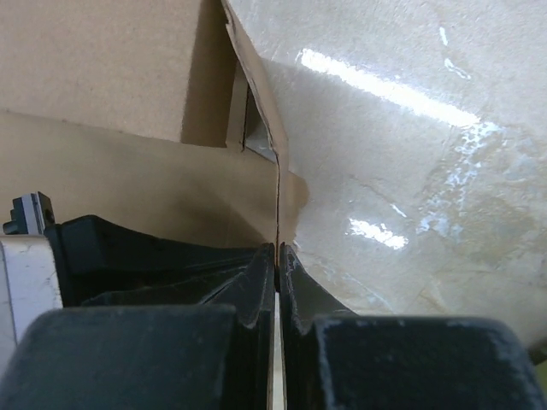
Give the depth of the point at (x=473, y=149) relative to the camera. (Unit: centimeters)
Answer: 19.3 cm.
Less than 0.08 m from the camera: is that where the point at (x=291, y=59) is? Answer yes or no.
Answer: No.
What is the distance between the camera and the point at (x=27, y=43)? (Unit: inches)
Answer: Approximately 3.9 in.
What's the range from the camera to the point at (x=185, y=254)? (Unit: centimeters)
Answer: Estimated at 16.9 cm.
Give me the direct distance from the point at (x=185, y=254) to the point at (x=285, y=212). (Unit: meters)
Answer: Around 0.073 m, point to point.
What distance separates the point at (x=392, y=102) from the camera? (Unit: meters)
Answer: About 0.190 m from the camera.
